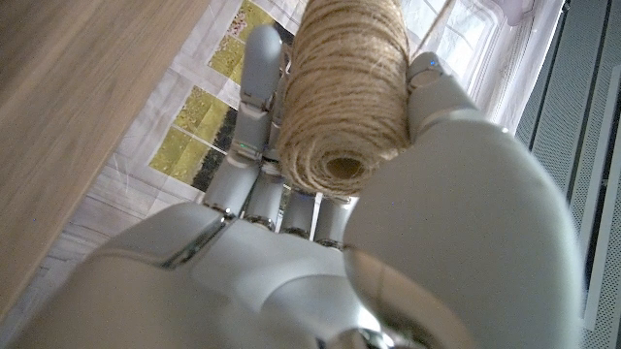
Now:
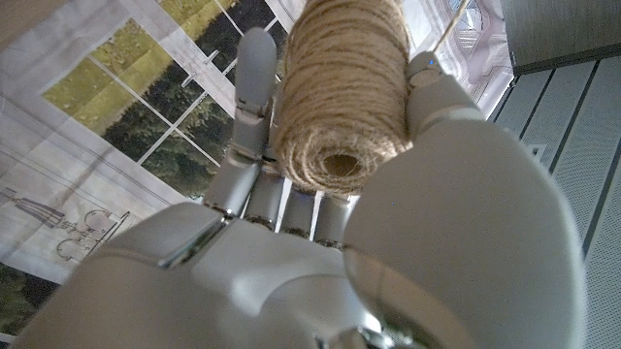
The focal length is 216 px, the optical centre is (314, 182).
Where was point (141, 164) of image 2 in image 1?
hidden
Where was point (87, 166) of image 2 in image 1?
hidden
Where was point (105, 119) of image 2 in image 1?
[191, 170]
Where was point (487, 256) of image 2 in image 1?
on the gripper
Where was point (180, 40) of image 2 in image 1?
[231, 88]
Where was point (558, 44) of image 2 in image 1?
out of view
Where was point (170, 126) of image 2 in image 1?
hidden
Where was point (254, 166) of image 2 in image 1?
moved
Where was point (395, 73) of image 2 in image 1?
moved
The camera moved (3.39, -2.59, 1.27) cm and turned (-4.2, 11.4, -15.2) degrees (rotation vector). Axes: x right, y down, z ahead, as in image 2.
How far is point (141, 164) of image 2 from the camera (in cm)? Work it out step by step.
In image 1: hidden, so can't triangulate
Depth ≈ 34.4 cm
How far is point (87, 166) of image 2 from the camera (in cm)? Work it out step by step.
In image 1: hidden, so can't triangulate
Depth ≈ 31.4 cm
